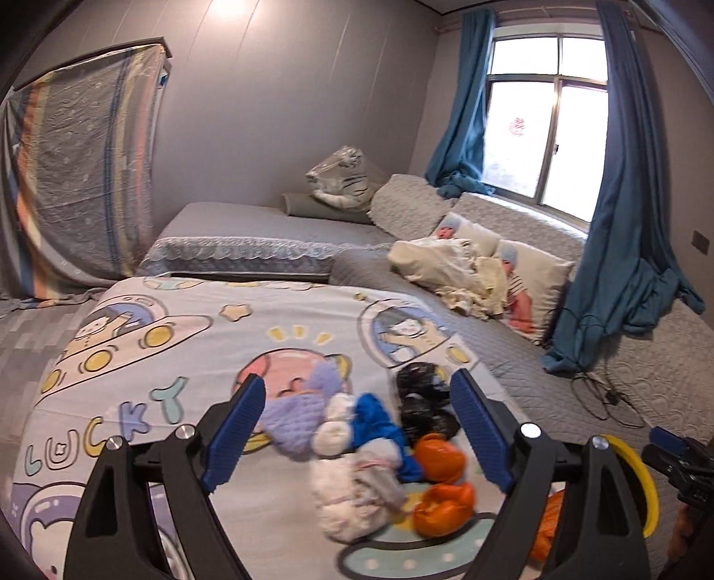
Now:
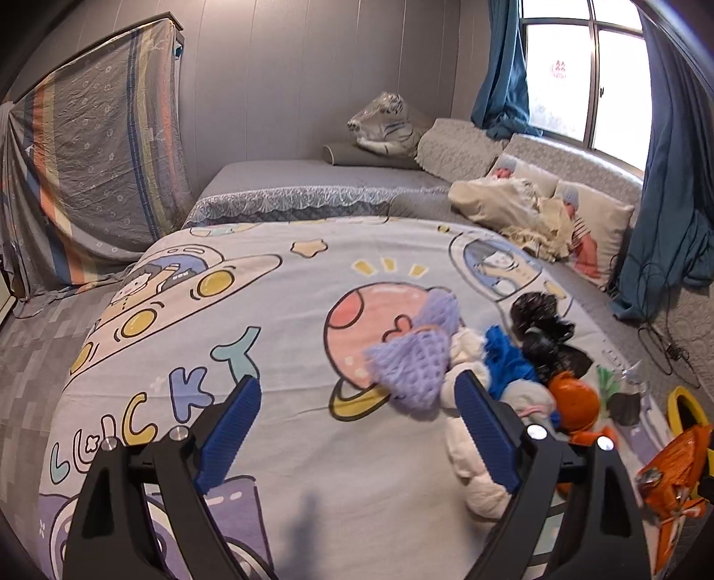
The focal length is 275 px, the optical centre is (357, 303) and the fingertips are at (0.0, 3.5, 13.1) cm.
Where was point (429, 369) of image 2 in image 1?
[300, 424]
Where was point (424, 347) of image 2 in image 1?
[301, 406]
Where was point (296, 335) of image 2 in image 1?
[213, 387]
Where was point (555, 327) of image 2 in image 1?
[434, 393]
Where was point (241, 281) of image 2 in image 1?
[178, 337]
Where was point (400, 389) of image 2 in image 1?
[276, 436]
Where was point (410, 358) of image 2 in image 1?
[290, 414]
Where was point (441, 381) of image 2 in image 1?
[311, 434]
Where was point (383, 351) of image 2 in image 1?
[268, 407]
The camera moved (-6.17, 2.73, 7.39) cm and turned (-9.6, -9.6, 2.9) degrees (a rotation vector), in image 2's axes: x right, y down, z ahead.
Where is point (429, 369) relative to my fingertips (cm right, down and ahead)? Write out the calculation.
Same point in image 1: (300, 424)
Lens distortion: too large to triangulate
Depth by eye ≈ 20.2 cm
Right of the camera ≈ 5.5 cm
Down from the camera ≈ 5.0 cm
From the fingertips = (right, down, depth) - fingertips = (5.5, 5.0, 20.2) - (0.0, 3.5, 13.1) = (5.5, 1.5, 7.1) cm
Between the fingers? no
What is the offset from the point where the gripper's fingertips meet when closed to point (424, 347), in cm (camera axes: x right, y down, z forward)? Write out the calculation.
Same point in image 1: (301, 406)
Lens distortion: too large to triangulate
Depth by eye ≈ 21.7 cm
Right of the camera = (x - centre x) × depth / focal length = (424 - 357) × 21.7 / 275 = 5.3 cm
Down from the camera = (y - centre y) × depth / focal length = (347 - 303) × 21.7 / 275 = 3.5 cm
From the fingertips = (right, down, depth) - fingertips = (5.3, 3.5, 21.7) - (0.0, 3.5, 13.1) = (5.3, 0.0, 8.6) cm
Between the fingers? no
